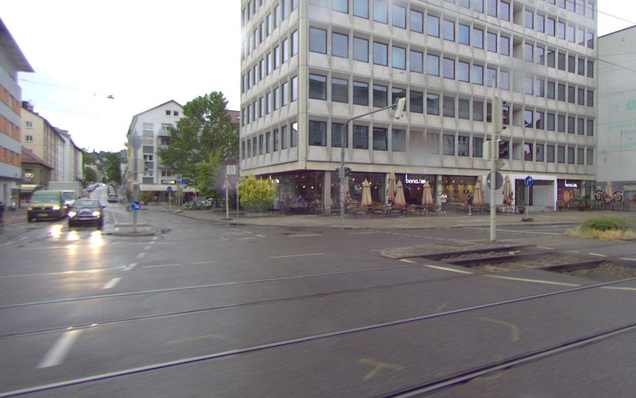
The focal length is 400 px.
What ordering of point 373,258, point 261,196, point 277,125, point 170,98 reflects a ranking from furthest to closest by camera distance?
1. point 170,98
2. point 277,125
3. point 261,196
4. point 373,258

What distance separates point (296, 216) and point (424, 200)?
9.77 metres

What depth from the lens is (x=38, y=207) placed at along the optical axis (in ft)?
93.9

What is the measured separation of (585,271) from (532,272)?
208 cm

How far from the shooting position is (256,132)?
37.8m

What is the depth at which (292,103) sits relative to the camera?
30.1 metres

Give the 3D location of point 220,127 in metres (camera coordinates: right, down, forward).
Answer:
(-13.47, -9.53, 56.89)

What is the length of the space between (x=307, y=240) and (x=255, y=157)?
26.0 m

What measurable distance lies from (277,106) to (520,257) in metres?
25.8

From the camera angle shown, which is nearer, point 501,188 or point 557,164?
point 501,188

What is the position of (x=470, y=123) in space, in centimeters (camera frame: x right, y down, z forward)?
(1421, -671, 3674)

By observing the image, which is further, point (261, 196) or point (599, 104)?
point (599, 104)

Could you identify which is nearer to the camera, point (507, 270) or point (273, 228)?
point (507, 270)

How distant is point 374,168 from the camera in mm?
32321

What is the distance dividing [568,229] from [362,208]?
12741mm

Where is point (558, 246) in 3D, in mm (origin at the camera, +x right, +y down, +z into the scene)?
(6536, 1257, 10626)

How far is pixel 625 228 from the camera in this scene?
14593 mm

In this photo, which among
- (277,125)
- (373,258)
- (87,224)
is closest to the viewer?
(373,258)

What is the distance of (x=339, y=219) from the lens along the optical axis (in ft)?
74.0

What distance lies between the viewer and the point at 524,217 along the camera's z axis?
2454 centimetres

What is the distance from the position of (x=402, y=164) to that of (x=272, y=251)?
25.1 m

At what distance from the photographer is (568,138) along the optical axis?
43.8m

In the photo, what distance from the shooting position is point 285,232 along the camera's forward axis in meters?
15.7
